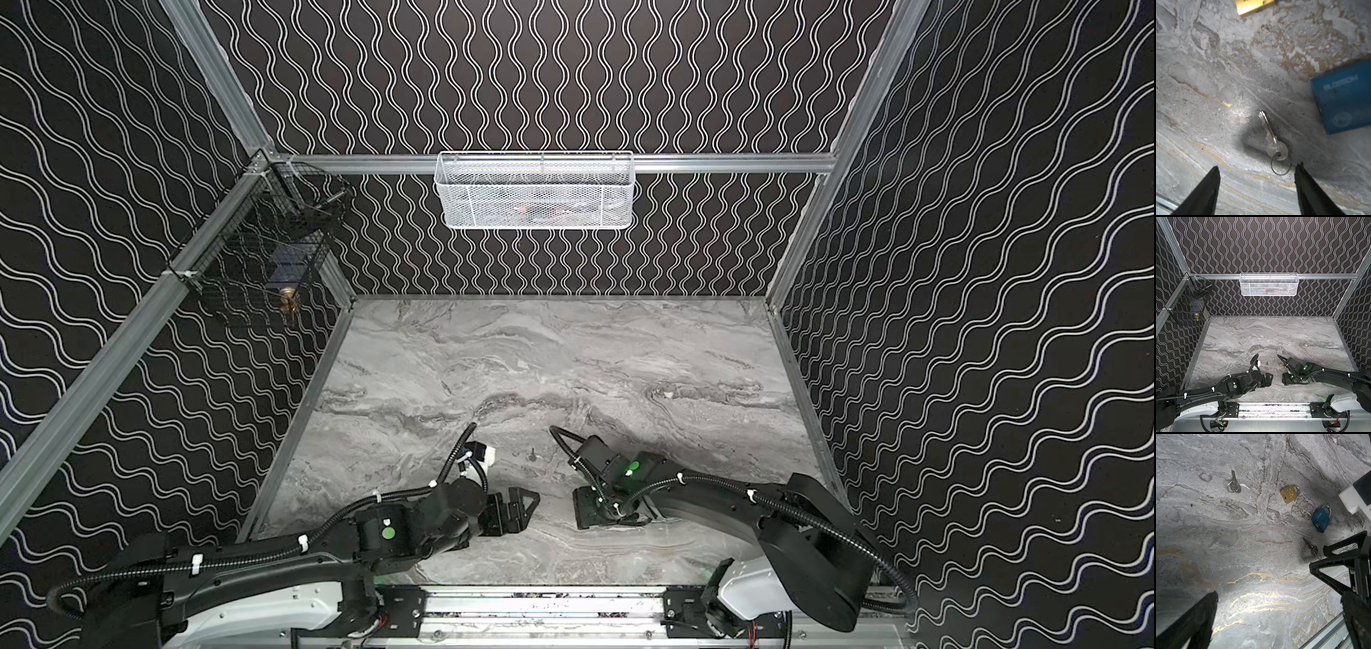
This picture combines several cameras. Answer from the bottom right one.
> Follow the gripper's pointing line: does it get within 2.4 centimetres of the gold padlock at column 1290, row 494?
no
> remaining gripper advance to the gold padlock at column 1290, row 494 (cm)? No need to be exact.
17 centimetres
